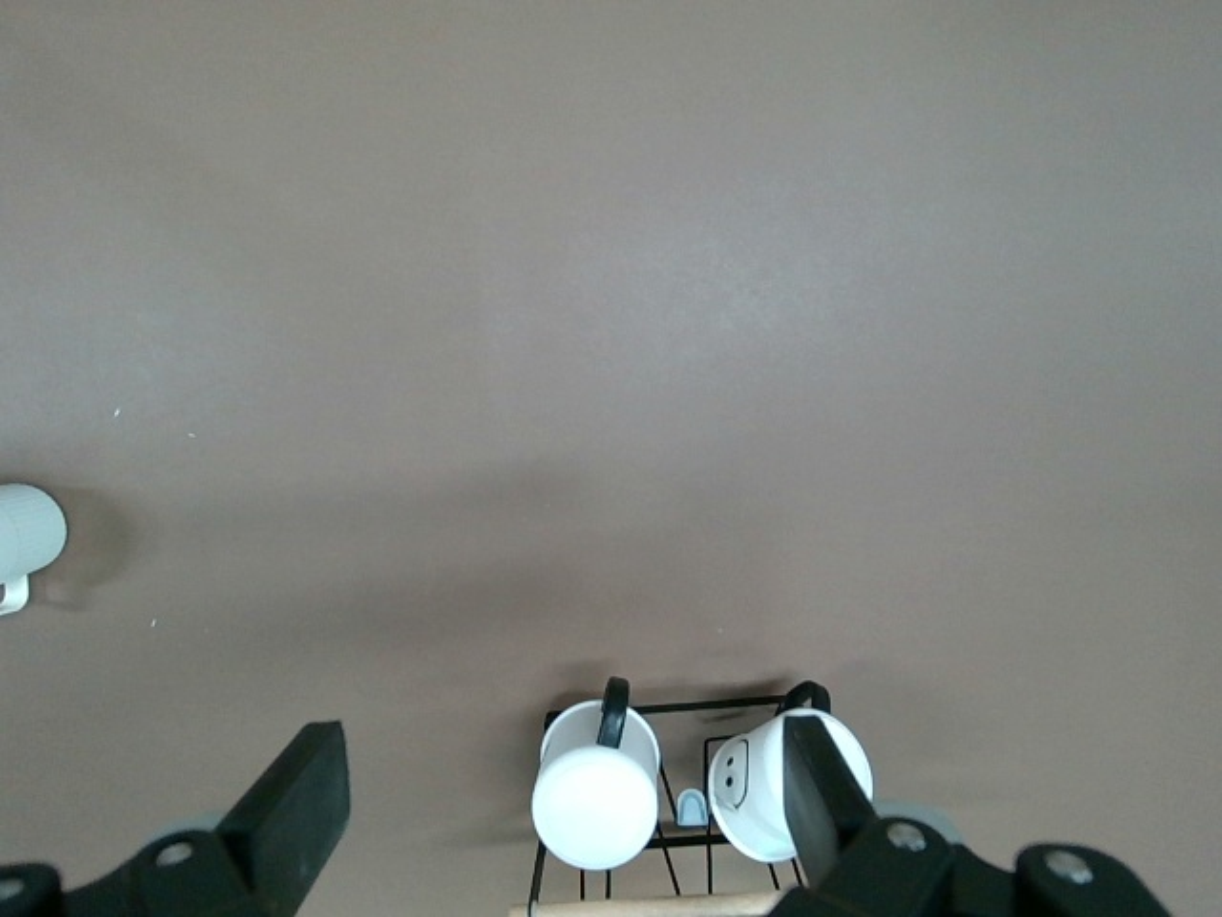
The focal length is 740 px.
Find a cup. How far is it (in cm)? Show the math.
Position in the image: (600, 755)
Opposite edges: (592, 868), (598, 702)
Apparent size = sqrt((598 - 592)^2 + (868 - 702)^2) = 166 px
True size: about 11.3 cm
Depth = focal length * true size / apparent size = 740 * 11.3 / 166 = 50.4 cm
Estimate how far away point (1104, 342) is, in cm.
60.6
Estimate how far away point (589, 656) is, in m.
0.646
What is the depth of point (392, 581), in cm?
63.8
